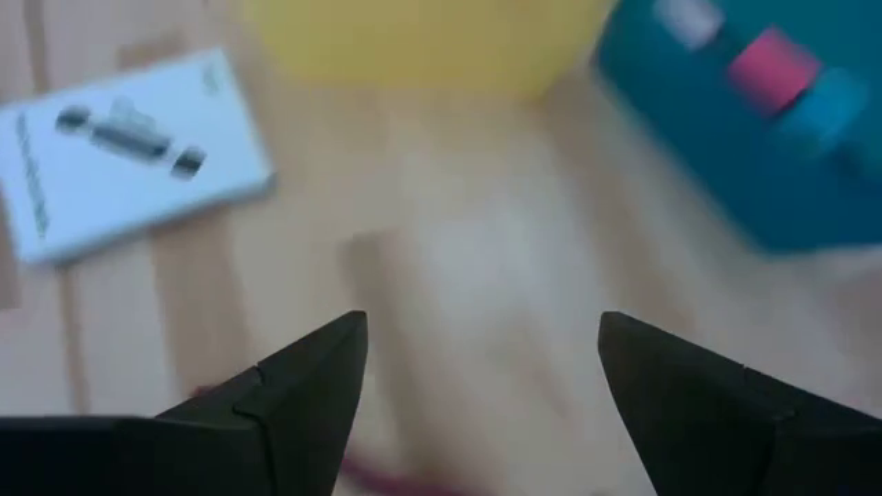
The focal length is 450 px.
In this wrist-camera shot, is the pink cube seen at x=773, y=70 to the right or the left of the yellow bin seen at x=476, y=46? Format: JSON
Answer:
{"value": "right"}
If you had to move the box seen at x=130, y=150 by hand to line it up with the gripper, which sideways direction in the image would you move it? Format: JSON
Answer:
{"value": "right"}
Image-space vertical direction needed to move the pink cube seen at x=773, y=70 onto the box seen at x=130, y=150: up or down? Format: JSON
Answer:
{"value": "down"}
The box seen at x=130, y=150 remains still. In the picture, must the yellow bin seen at x=476, y=46 travel down or up to get to it? Format: JSON
Answer:
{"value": "down"}
